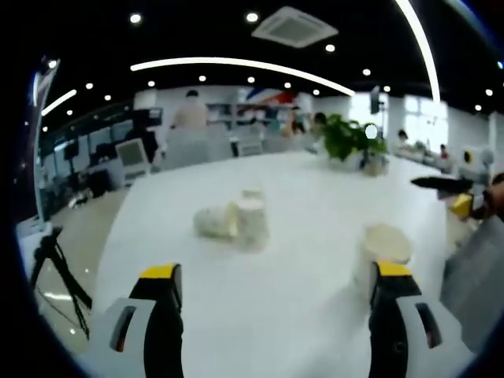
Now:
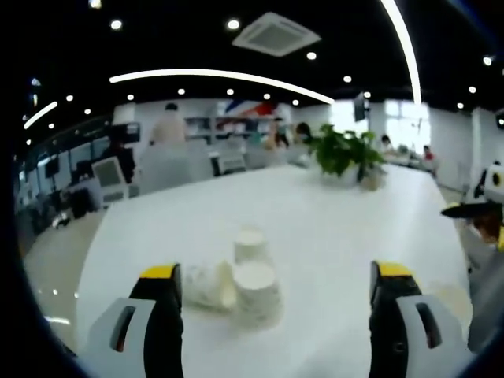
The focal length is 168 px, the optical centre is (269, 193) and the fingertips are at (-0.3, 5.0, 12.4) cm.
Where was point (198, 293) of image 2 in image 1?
[210, 220]
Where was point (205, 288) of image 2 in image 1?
[216, 217]
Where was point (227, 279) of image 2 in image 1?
[232, 216]
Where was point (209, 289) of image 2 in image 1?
[218, 218]
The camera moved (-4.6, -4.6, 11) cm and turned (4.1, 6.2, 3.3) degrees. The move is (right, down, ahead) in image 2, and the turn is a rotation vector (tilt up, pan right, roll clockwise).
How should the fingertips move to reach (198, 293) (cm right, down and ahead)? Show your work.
Same point in image 1: (210, 220)
Lens distortion: too large to triangulate
Depth by eye ≈ 18.1 cm
Right of the camera ≈ -9.4 cm
Down from the camera ≈ 13.3 cm
Offset = (right, down, depth) - fingertips = (-9.4, 13.3, 18.1) - (-0.3, 5.0, 12.4) = (-9.1, 8.3, 5.7) cm
Is that point where the fingertips would close? no
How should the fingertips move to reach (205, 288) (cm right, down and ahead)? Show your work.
Same point in image 1: (216, 217)
Lens distortion: too large to triangulate
Depth by eye ≈ 18.2 cm
Right of the camera ≈ -8.2 cm
Down from the camera ≈ 12.4 cm
Offset = (right, down, depth) - fingertips = (-8.2, 12.4, 18.2) - (-0.3, 5.0, 12.4) = (-7.9, 7.4, 5.8) cm
Is that point where the fingertips would close? no
